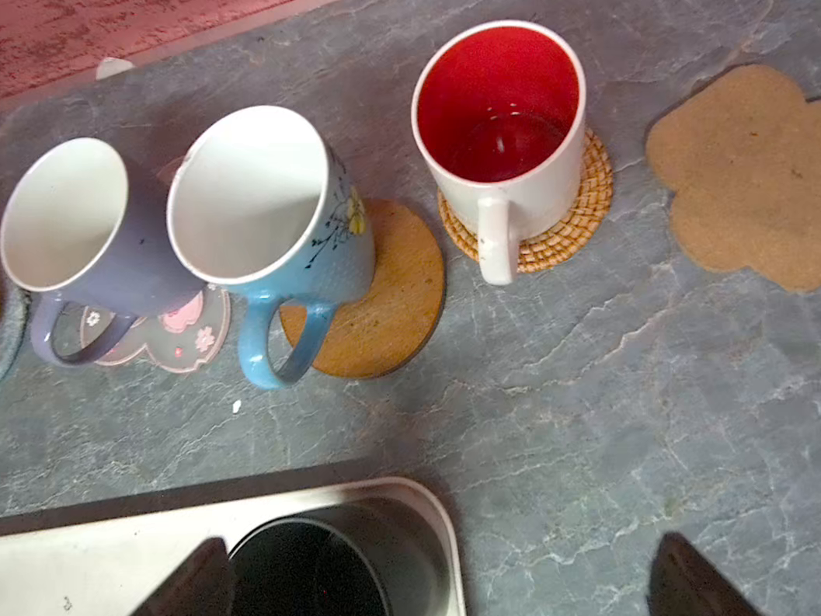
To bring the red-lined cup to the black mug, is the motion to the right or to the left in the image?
left
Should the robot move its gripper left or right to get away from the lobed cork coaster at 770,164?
left
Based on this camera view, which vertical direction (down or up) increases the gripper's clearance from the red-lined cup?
down
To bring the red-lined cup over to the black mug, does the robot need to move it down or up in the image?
down
